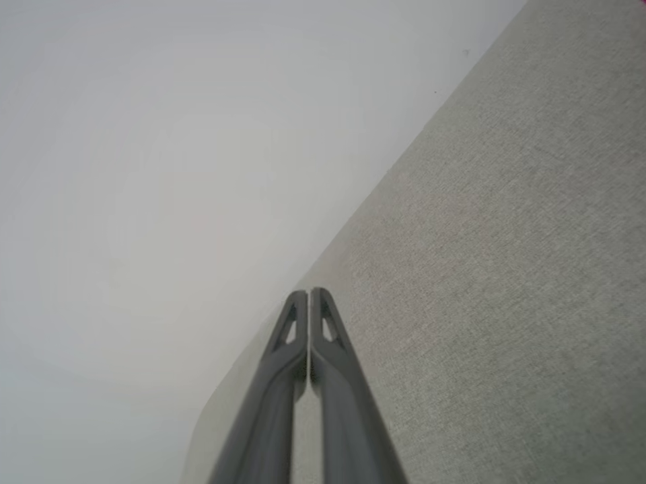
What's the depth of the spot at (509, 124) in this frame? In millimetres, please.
252 mm

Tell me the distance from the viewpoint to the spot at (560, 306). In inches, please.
6.5 in

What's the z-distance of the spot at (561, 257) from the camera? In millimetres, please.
175 mm

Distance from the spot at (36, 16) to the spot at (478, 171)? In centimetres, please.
56.3 cm

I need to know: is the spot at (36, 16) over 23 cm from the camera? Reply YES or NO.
YES

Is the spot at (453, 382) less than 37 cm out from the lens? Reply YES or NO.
YES

